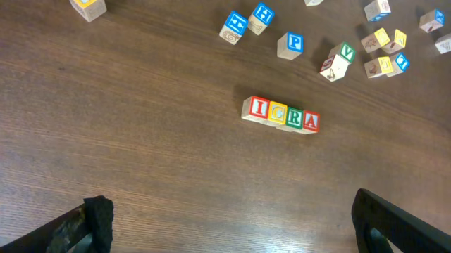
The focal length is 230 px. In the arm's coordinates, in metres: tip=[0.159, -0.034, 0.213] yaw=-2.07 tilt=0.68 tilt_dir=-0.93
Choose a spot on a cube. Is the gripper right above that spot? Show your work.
Cube: pixel (234, 28)
Going straight down, the gripper lands at: (170, 176)
Error right in the image ≈ 0.078 m
Error up in the image ≈ 0.214 m
Image right, in the arm's axes = (cos(yaw), sin(yaw)) = (cos(-2.07), sin(-2.07)) = (-0.479, -0.878)
Image up, in the arm's axes = (-sin(yaw), cos(yaw)) = (0.878, -0.479)
Move = error right * image right + error up * image up = 0.078 * (-0.479, -0.878) + 0.214 * (0.878, -0.479) = (0.151, -0.171) m
Goal = tip + move = (0.159, -0.034) + (0.151, -0.171) = (0.310, -0.205) m
Distance to move = sqrt(0.151^2 + (-0.171)^2) = 0.228 m
Lined up (within 0.02 m)? 0.228 >= 0.02, so no
